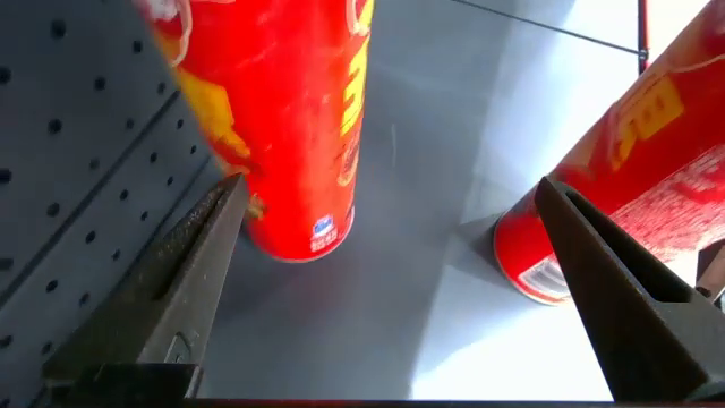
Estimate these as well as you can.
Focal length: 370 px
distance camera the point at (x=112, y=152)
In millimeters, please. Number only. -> 171
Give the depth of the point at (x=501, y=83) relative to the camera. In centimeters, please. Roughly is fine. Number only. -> 30
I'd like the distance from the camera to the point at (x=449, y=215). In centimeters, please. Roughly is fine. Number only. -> 23
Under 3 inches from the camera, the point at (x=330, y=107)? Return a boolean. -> False
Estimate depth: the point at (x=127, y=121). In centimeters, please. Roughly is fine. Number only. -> 17
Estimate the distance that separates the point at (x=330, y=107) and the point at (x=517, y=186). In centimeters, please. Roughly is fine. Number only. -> 17
